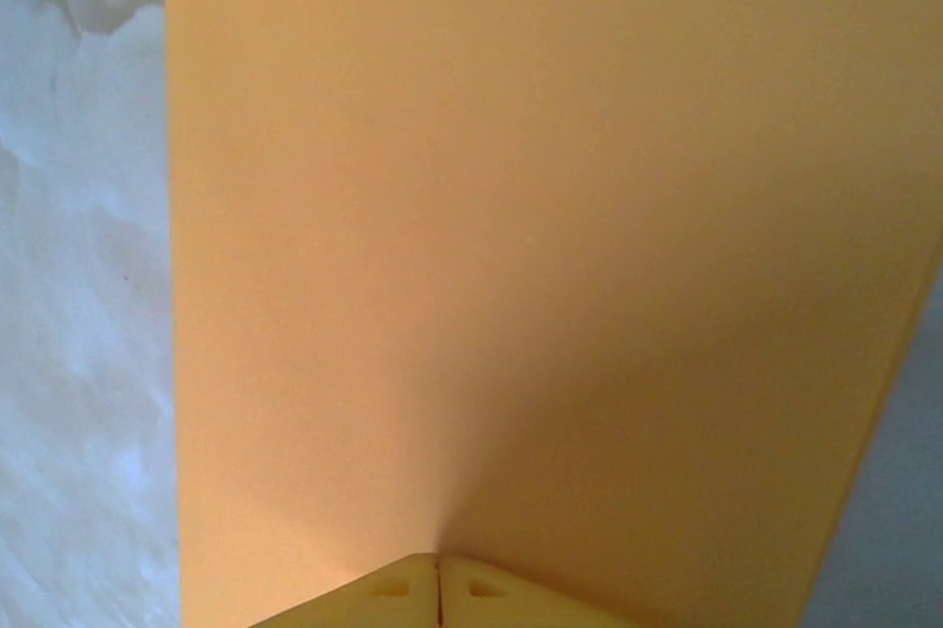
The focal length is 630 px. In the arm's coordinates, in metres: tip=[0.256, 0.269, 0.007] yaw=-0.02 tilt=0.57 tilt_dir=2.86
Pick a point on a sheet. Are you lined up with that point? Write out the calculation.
Sheet: pixel (530, 283)
Where the gripper would land: (441, 586)
Error right in the image ≈ 0.012 m
Error up in the image ≈ 0.047 m
Image right, in the arm's axes = (cos(yaw), sin(yaw)) = (cos(-0.02), sin(-0.02)) = (1.000, -0.020)
Image up, in the arm's axes = (-sin(yaw), cos(yaw)) = (0.020, 1.000)
Move = error right × image right + error up × image up = 0.012 × (1.000, -0.020) + 0.047 × (0.020, 1.000) = (0.013, 0.047) m
New position = tip + move = (0.256, 0.269) + (0.013, 0.047) = (0.269, 0.316) m
Length of the move = √(0.013² + 0.047²) = 0.049 m
Lined up (within 0.02 m)? 0.049 ≥ 0.02, so no
